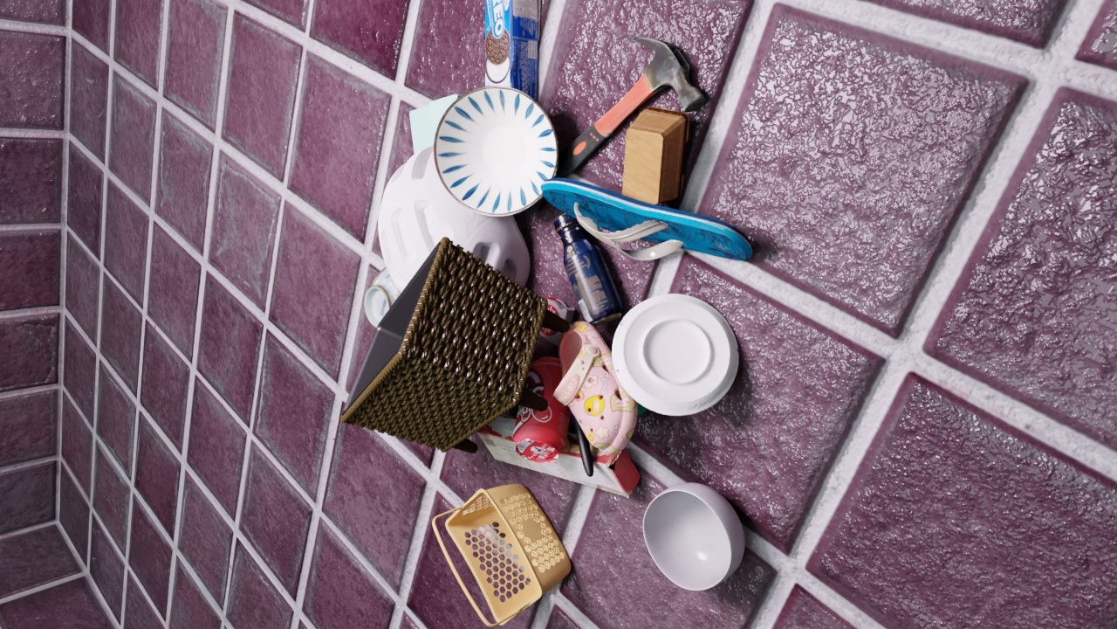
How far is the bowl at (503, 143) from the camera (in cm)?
113.5
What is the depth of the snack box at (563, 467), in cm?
118.9
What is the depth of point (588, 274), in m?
1.080
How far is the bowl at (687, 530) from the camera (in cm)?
103.4
